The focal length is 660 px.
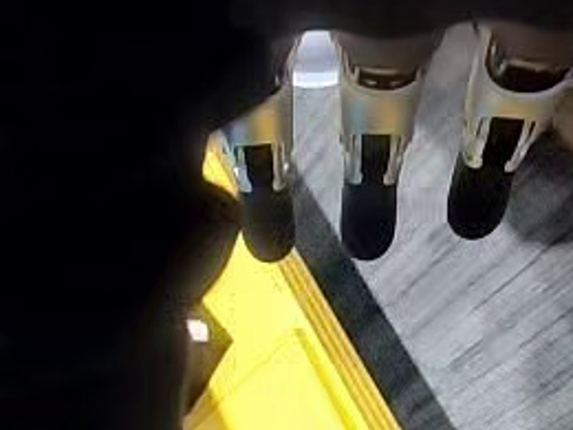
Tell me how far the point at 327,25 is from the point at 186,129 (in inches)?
0.85

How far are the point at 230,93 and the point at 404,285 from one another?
659mm

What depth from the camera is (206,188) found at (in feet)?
0.217

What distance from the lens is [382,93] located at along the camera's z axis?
14.6 cm

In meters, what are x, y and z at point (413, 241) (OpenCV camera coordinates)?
(0.133, 0.028, 0.702)

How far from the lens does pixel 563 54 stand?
0.376ft

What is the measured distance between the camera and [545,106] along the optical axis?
12.8 centimetres

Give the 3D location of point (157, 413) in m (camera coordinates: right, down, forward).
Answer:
(-0.014, 0.021, 0.068)

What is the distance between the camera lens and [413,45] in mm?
131

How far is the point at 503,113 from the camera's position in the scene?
0.130 meters

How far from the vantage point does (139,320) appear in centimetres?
6.2

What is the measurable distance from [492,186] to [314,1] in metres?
0.098

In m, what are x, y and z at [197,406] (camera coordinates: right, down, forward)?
(-0.080, 0.168, 0.571)

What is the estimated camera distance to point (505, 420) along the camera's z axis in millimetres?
601

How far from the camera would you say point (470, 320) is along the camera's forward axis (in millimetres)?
646

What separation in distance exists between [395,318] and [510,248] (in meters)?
0.146
